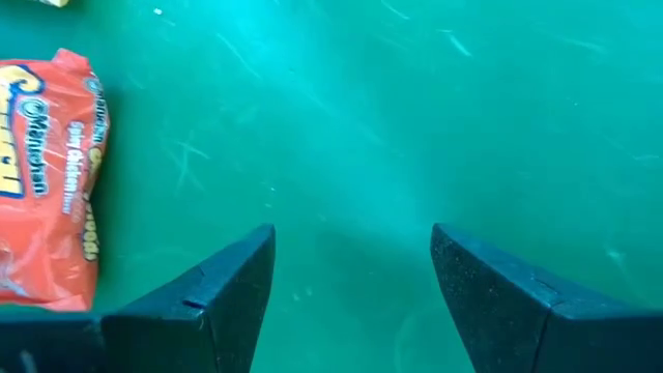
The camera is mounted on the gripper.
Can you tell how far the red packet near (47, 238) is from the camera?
The red packet near (47, 238) sits about 0.153 metres away.
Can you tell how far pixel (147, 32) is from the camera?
Pixel (147, 32) sits about 0.185 metres away.
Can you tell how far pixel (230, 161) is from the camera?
Pixel (230, 161) sits about 0.151 metres away.
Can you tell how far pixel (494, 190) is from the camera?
Pixel (494, 190) sits about 0.107 metres away.
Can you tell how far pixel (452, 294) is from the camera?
Pixel (452, 294) sits about 0.095 metres away.
